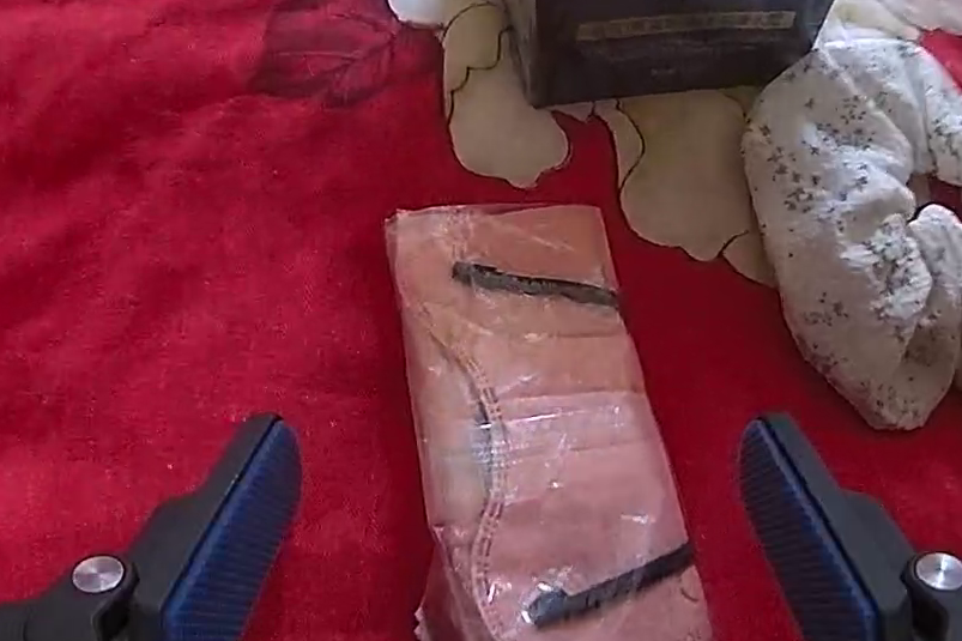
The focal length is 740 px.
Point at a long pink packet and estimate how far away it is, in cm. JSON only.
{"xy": [563, 584], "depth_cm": 10.7}
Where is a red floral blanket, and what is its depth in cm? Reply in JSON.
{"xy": [97, 16], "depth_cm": 15.4}
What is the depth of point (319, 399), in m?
0.133
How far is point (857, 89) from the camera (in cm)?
16.4
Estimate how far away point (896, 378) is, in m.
0.140
